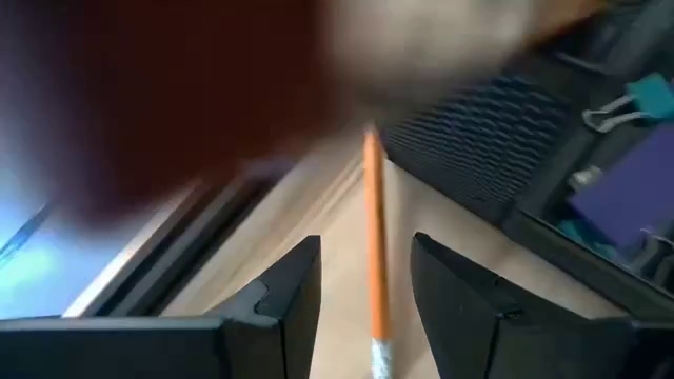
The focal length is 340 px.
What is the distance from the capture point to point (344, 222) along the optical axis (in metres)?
0.141

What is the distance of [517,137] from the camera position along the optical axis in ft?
0.389

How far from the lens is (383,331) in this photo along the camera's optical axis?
12.2cm

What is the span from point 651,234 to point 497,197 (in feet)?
0.143

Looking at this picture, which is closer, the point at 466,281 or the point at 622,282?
the point at 466,281

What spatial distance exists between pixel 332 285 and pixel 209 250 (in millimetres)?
59

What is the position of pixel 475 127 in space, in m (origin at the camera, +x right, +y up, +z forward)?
(0.050, 0.024, 0.124)

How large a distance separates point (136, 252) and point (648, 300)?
0.184 m

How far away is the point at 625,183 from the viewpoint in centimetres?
10.6

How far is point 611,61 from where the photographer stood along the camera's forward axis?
11.4 centimetres

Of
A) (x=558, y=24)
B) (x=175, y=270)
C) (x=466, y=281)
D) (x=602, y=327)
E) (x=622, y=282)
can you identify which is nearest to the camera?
(x=602, y=327)

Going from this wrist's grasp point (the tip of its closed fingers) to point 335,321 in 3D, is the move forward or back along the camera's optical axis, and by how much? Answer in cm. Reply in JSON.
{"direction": "forward", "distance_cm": 2.4}

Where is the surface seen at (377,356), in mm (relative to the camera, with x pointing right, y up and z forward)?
(14, -59, 122)

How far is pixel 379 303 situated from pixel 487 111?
8.0 centimetres

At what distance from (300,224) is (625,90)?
4.97 inches

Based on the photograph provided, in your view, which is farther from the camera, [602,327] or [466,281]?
[466,281]

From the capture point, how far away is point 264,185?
150 millimetres

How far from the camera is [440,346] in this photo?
0.273 ft

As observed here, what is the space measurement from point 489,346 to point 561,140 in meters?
0.084

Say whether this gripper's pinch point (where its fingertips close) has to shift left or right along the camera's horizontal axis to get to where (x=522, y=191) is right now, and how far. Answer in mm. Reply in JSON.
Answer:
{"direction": "right", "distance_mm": 52}

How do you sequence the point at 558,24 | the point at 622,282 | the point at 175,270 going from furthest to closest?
the point at 175,270, the point at 558,24, the point at 622,282

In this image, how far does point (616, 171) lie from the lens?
10.8 centimetres

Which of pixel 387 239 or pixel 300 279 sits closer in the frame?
pixel 300 279

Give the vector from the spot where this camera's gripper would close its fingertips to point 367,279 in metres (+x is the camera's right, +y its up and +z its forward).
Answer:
(0.001, -0.015, 0.024)

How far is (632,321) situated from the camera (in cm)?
3.6

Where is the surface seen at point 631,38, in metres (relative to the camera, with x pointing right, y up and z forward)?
(0.099, 0.052, 0.115)

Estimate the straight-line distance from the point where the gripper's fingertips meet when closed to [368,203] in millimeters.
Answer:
32
